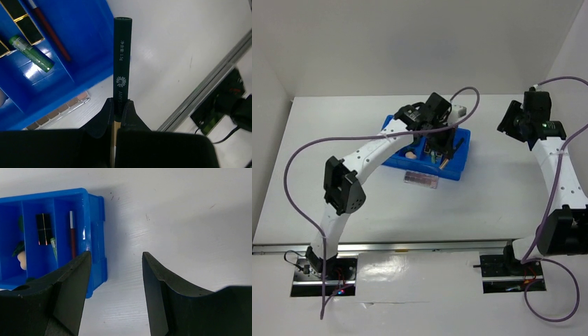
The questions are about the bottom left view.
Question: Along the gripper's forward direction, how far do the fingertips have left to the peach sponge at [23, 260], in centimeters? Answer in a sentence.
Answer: The approach depth from the fingertips to the peach sponge at [23, 260] is about 14.0 cm.

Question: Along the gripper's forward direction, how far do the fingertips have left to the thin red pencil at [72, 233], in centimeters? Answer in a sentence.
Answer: The approach depth from the fingertips to the thin red pencil at [72, 233] is about 17.5 cm.

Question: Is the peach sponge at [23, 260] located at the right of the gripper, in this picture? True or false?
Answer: false

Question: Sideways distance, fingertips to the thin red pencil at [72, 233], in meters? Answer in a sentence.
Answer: To line the gripper up with the thin red pencil at [72, 233], it needs to move 0.109 m to the left.

